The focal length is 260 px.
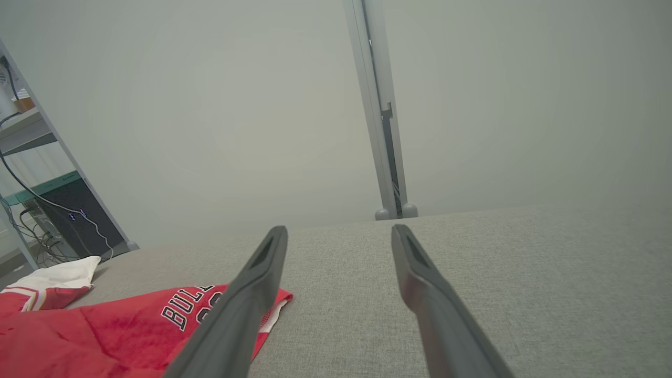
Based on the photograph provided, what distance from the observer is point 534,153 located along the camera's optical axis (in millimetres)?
568

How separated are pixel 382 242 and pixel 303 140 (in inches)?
15.62

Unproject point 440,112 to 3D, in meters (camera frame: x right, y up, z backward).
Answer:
(0.241, 0.167, -0.579)

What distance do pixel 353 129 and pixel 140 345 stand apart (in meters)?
0.540

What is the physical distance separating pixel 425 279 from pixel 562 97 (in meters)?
0.656

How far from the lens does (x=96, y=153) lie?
2.600ft

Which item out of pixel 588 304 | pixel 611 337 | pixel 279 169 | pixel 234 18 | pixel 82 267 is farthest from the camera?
pixel 279 169

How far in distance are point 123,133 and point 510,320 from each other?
0.973m

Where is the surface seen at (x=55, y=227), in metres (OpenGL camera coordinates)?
(-1.384, -0.208, -1.227)

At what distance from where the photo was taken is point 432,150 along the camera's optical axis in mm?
618

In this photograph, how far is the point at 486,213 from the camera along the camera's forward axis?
0.358 metres

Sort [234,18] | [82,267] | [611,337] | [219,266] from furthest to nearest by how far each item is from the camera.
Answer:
[234,18], [82,267], [219,266], [611,337]

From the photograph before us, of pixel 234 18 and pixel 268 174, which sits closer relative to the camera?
pixel 234 18

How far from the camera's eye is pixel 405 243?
9.2 cm

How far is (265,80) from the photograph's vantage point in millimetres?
614

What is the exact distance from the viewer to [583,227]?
0.923 feet

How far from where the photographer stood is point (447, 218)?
36.8cm

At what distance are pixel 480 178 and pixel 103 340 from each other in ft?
2.318

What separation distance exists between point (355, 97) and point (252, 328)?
0.583m

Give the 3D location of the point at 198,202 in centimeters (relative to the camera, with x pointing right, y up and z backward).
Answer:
(-42.3, -5.2, -80.6)

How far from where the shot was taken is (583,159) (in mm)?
550

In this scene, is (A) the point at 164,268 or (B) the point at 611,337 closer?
(B) the point at 611,337

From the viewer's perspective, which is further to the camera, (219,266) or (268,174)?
(268,174)
